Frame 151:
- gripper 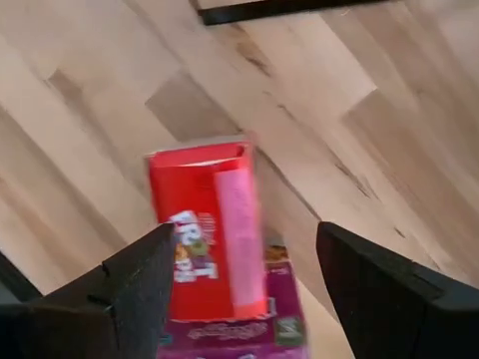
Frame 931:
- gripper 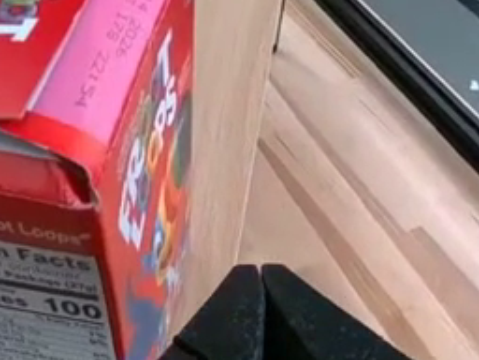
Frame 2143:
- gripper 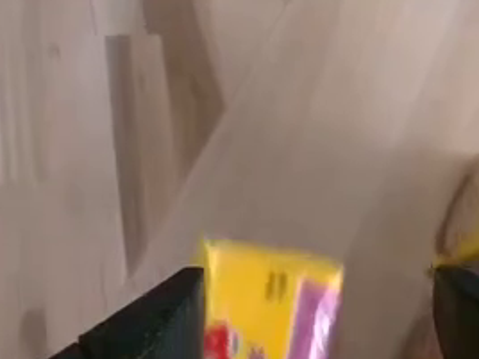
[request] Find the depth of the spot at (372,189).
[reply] 30.1cm
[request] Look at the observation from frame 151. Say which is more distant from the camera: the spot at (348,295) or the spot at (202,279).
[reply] The spot at (202,279)
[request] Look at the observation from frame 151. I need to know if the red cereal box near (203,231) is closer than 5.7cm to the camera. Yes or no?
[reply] No
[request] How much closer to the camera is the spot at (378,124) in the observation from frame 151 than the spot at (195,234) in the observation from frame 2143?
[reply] 4.7cm
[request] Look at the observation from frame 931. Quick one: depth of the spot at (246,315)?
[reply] 8.2cm
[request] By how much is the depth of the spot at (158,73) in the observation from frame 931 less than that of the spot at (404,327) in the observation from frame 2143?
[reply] 16.4cm
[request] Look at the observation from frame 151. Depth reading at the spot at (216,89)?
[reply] 23.5cm
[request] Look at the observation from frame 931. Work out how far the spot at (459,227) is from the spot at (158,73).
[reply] 36.3cm
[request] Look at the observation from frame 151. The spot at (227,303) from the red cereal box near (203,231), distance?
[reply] 3.2cm
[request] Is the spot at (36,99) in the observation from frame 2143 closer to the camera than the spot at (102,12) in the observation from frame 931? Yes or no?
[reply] No
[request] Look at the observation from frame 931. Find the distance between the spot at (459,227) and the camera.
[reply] 43.2cm
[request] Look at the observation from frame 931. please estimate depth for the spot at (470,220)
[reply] 43.7cm
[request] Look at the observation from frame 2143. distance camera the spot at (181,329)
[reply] 8.4cm
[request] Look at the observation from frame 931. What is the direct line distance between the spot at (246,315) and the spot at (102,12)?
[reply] 5.7cm
